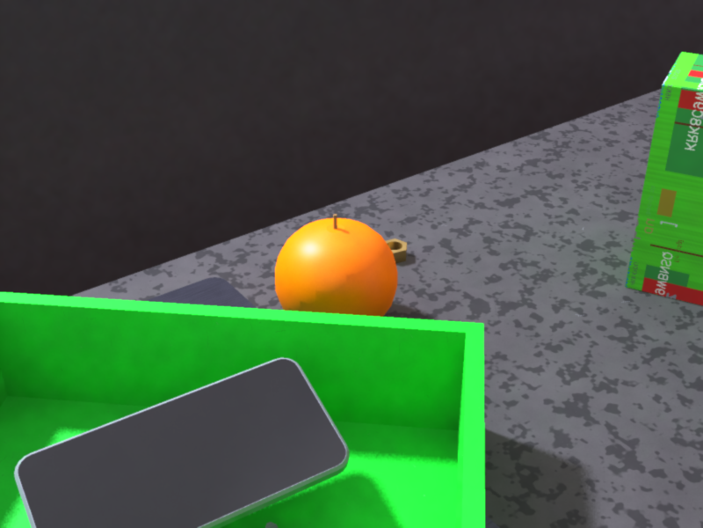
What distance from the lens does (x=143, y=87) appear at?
93.5 centimetres

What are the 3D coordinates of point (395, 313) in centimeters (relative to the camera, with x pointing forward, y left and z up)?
(64.9, -3.2, -3.5)

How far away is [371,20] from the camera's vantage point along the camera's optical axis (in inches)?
42.32

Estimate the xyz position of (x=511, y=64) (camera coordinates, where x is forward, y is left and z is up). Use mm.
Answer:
(1254, -221, 274)

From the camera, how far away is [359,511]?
488mm

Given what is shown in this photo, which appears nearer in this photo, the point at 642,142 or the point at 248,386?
the point at 248,386

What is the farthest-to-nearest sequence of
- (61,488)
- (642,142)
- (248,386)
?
(642,142) > (248,386) > (61,488)

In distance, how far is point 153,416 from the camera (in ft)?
1.535

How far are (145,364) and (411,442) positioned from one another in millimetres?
164

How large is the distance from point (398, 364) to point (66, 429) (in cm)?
20.2

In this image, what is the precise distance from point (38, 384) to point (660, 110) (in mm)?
435

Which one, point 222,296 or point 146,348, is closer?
point 146,348

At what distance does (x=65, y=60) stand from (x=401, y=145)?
0.468 meters

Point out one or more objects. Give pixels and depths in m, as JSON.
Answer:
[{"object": "phone", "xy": [190, 458], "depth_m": 0.455}]

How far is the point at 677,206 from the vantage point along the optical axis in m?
0.627

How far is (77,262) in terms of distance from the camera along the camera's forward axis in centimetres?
97.7

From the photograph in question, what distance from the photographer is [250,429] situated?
18.44 inches

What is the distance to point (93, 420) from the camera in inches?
21.66
